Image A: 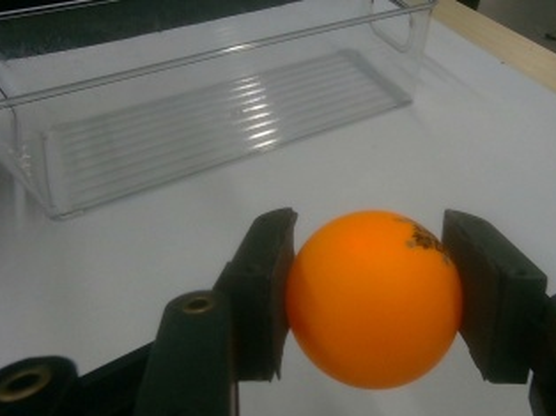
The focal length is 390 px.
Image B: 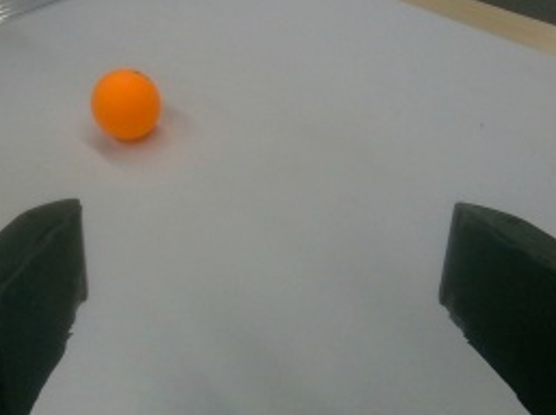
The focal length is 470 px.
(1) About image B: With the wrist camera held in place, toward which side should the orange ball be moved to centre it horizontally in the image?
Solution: right
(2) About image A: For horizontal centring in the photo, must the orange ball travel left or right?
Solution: left
